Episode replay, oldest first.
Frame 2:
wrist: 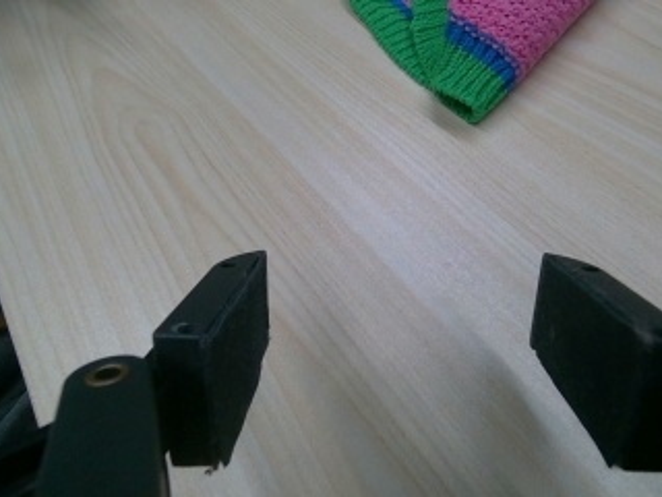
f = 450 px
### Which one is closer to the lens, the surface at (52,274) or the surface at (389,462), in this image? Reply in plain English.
The surface at (389,462) sits closer.

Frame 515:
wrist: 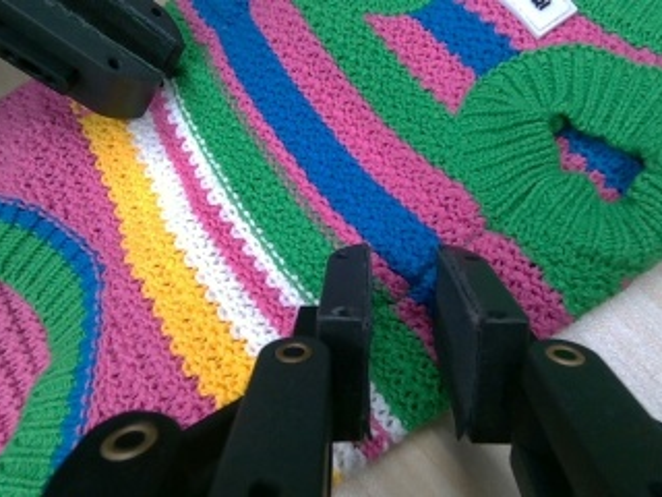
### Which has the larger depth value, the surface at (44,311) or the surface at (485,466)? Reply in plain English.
The surface at (44,311) is more distant.

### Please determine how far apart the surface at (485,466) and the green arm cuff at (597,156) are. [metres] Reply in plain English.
Straight line: 0.083 m.

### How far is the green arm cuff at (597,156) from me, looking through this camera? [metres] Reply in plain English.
The camera is 0.114 m from the green arm cuff at (597,156).

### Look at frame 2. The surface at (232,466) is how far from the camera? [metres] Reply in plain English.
Somewhere near 0.117 m.

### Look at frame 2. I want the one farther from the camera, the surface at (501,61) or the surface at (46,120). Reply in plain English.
the surface at (46,120)

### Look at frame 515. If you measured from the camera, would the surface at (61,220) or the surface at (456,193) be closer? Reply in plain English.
That's the surface at (456,193).

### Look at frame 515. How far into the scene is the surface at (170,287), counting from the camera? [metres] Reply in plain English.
Around 0.121 m.

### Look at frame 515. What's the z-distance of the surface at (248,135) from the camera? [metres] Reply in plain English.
Its depth is about 0.134 m.

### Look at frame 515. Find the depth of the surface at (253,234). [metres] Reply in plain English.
0.122 m or so.

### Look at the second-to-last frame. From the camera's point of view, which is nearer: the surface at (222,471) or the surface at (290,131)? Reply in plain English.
The surface at (222,471) sits closer.

